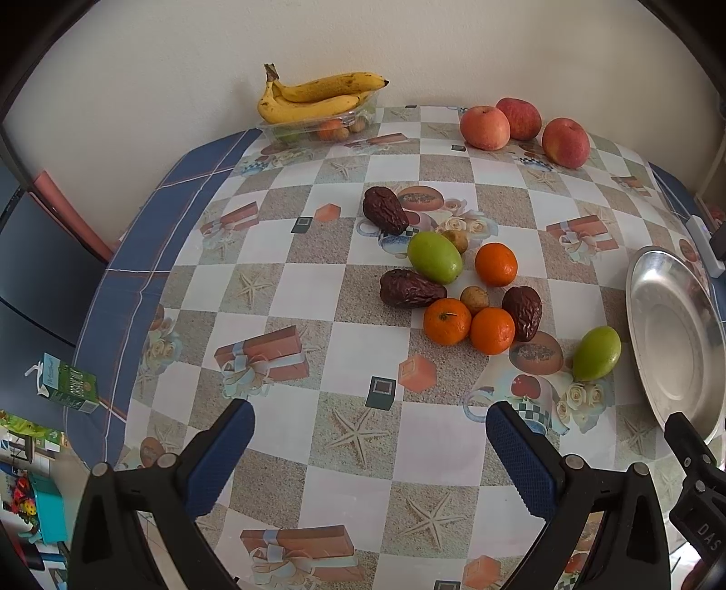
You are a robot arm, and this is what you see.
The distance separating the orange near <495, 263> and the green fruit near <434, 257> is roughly 0.051 meters.
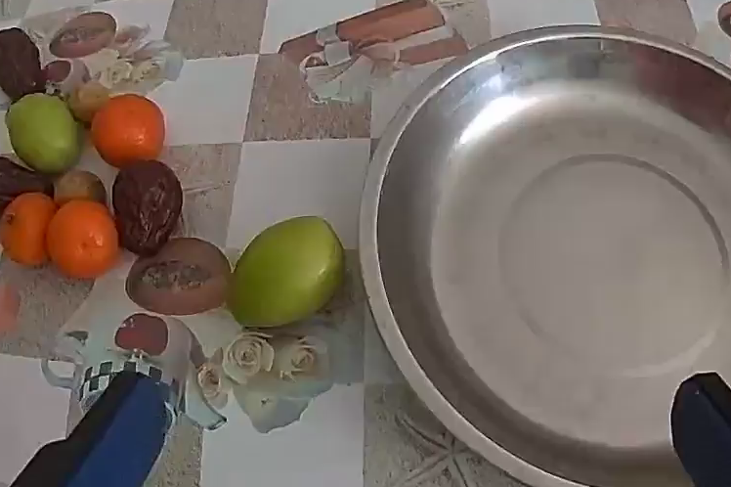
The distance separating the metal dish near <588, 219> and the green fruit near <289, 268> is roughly 0.140 meters.
